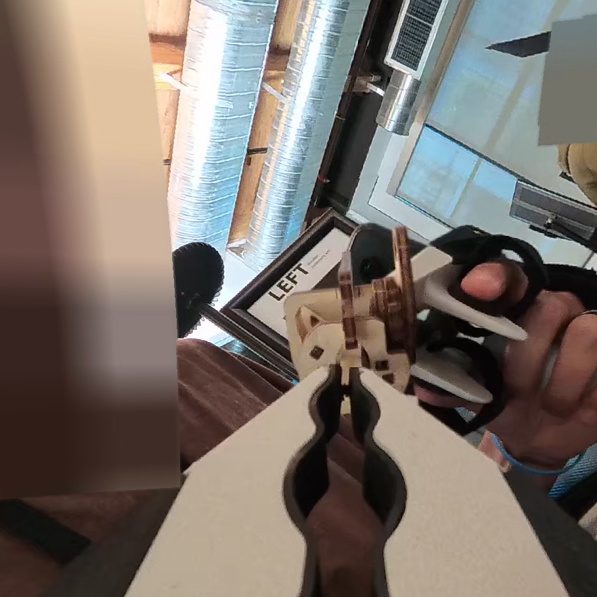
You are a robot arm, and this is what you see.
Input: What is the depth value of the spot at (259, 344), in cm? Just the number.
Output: 72.3
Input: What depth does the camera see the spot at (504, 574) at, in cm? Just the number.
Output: 6.6
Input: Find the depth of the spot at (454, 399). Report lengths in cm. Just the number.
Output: 24.1
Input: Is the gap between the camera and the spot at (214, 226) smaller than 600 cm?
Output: yes
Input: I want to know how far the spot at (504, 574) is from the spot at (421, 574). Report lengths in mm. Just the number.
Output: 12
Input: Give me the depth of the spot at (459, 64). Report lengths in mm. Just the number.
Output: 5288
